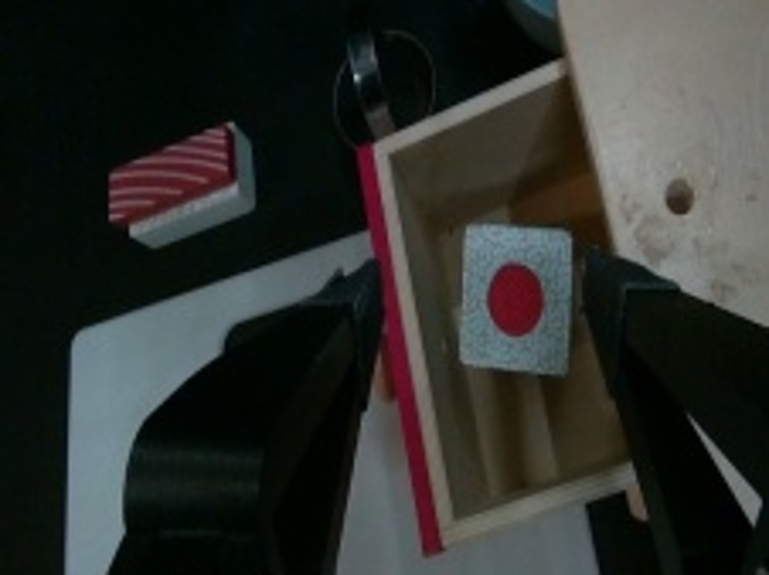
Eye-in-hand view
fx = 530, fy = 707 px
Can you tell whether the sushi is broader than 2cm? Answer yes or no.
yes
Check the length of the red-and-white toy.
9cm
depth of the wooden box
18cm
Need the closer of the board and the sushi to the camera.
the sushi
